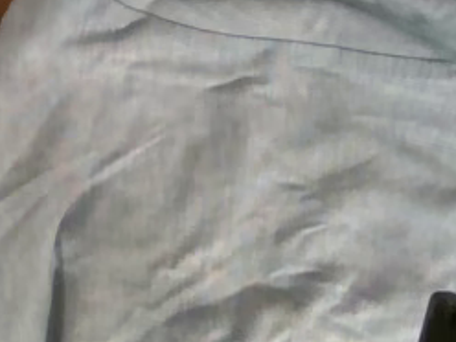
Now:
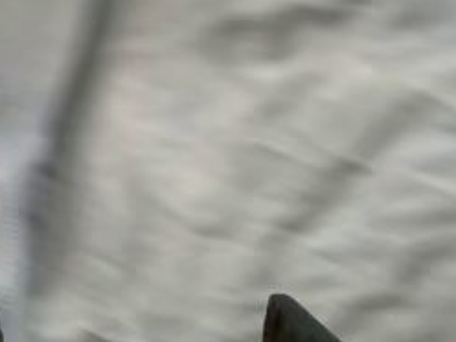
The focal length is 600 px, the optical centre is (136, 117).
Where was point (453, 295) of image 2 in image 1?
out of view
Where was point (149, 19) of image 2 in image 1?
[106, 320]
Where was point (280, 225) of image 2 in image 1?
out of view
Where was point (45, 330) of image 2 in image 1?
out of view
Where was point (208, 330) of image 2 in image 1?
out of view
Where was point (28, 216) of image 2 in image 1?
out of view
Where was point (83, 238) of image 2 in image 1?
out of view
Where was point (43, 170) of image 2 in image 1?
out of view
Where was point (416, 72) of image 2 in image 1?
out of view
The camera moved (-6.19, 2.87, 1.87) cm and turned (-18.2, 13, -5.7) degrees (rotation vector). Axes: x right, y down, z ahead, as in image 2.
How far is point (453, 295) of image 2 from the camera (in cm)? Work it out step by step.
Match in image 1: out of view, so can't triangulate
Depth by eye ≈ 23.8 cm
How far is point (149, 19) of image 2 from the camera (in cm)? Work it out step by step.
Match in image 1: (106, 320)
Lens distortion: small
With the camera's turn undone = (106, 320) rotated by (18.2, -13, 5.7) degrees = (-41, 115)
Shift in x = -41 - 149 = -190 px
Pixels from centre = -41 - 136 = -177 px
Depth = (focal length · move right - pixels from centre · move ahead) / shift = (600 · (-6.19) - (-177) · 1.87) / (-190) = (-3714 - (-330.99)) / (-190) = -3383.01 / (-190) = 17.8 cm
